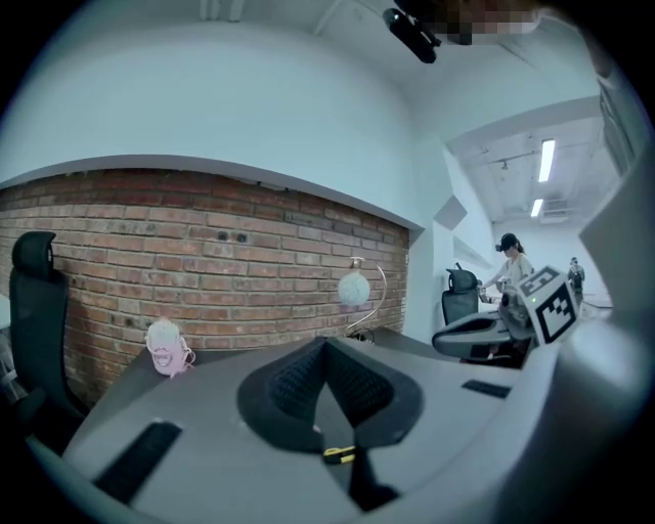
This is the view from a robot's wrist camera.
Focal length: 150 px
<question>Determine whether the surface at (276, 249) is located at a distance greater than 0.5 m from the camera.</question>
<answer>yes</answer>
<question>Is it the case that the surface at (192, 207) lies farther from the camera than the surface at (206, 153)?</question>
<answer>yes</answer>
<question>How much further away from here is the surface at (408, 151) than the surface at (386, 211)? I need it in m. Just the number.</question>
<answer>0.161</answer>
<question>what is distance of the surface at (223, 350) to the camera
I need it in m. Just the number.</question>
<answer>0.485</answer>
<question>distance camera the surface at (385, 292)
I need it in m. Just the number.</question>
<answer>0.928</answer>
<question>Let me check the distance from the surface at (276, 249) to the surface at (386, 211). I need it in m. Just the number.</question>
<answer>0.572</answer>
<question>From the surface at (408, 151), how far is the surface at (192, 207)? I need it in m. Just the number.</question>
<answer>1.332</answer>
